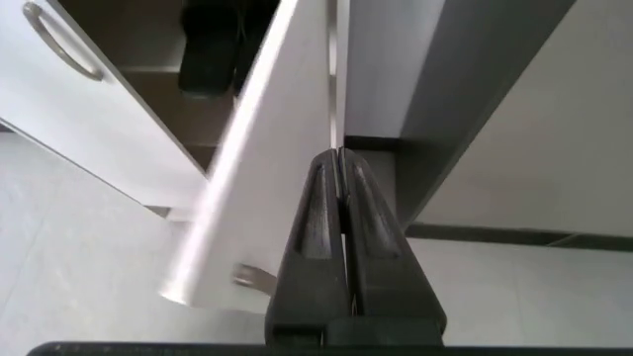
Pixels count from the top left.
Q1. The point at [114, 140] from the point at [432, 95], distance? [centimeters] Round it. Don't use digits.
A1. Sixty-two centimetres.

Q2. The point at [443, 99] from the point at [528, 22], distance? [centimeters] Round it. Don't use digits.
A2. Twenty-seven centimetres.

Q3. The point at [117, 144] from the point at [199, 126], distance? [centimeters] Round it. Don't use digits.
A3. Seventeen centimetres.

Q4. What's the range from the camera to the point at [528, 22]? [centimeters] Round it. Don't use digits.
A4. Thirty-one centimetres.

Q5. Work out whether the point at [199, 126] or the point at [124, 132] is the more distant one.
A5. The point at [199, 126].

